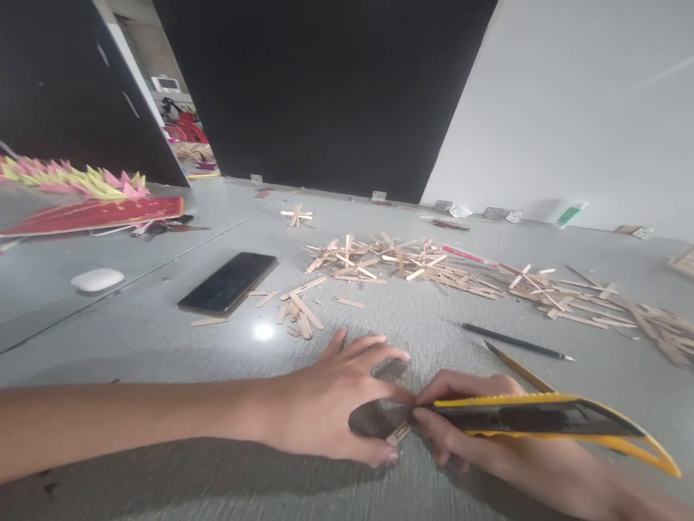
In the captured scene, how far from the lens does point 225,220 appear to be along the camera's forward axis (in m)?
0.568

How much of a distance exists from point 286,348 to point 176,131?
7.794 ft

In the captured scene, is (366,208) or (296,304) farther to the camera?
(366,208)

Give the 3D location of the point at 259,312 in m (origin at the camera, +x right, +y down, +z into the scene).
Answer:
(-0.125, 0.099, 0.325)

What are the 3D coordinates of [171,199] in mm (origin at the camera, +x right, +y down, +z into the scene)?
(-498, -229, 640)

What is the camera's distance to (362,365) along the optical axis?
0.225 meters

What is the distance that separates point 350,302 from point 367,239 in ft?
0.761

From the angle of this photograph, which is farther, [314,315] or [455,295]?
[455,295]

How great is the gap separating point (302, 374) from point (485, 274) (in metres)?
0.405

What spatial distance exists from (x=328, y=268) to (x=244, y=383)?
0.889ft

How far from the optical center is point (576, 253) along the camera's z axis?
1.783 ft

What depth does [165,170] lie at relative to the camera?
711mm

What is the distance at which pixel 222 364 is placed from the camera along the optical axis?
0.853ft

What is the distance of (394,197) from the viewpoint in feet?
2.533

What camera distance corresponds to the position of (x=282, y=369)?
0.259 meters

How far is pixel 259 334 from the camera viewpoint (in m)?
0.294

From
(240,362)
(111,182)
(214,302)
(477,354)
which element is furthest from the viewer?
(111,182)

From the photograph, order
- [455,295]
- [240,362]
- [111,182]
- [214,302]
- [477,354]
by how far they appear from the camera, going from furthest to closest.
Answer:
[111,182] → [455,295] → [214,302] → [477,354] → [240,362]

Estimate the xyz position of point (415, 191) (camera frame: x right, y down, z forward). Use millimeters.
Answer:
(223, -298, 738)

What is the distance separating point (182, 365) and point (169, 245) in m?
0.332

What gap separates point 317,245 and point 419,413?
14.82 inches

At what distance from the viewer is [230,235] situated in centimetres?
51.1
